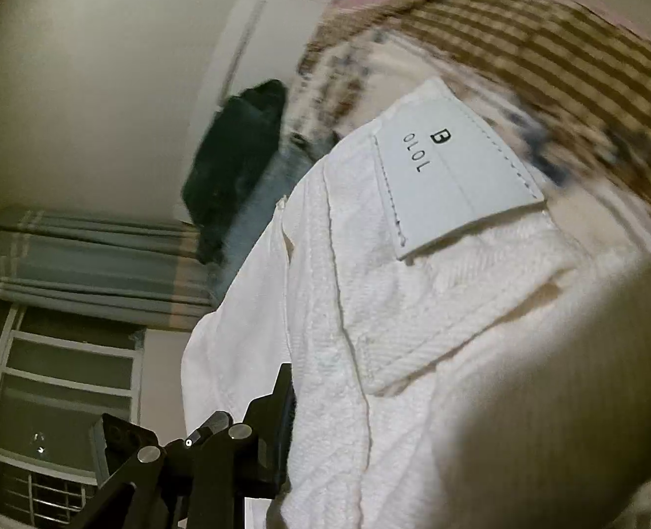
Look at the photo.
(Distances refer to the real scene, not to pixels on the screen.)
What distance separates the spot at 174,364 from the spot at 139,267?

I get 77 centimeters.

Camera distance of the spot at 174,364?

I'd estimate 177 centimeters.

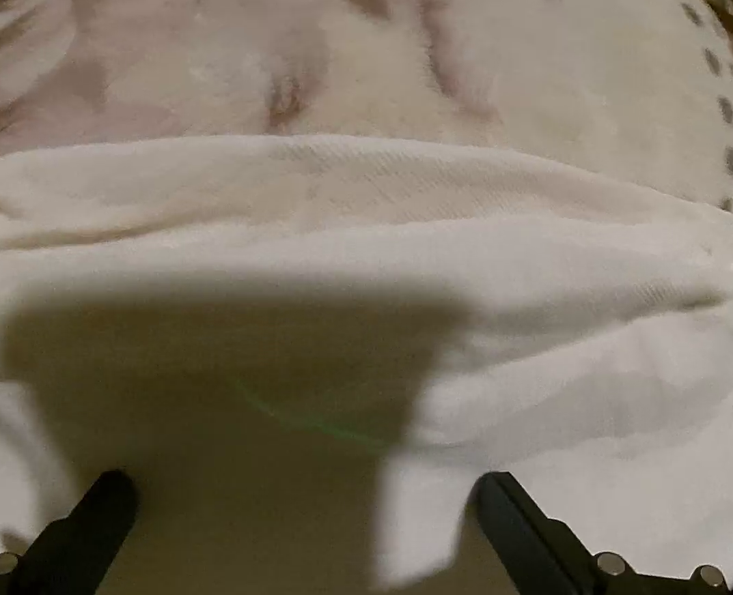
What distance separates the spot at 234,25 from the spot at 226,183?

I get 6 centimeters.

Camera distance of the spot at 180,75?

I'd estimate 11 centimeters.

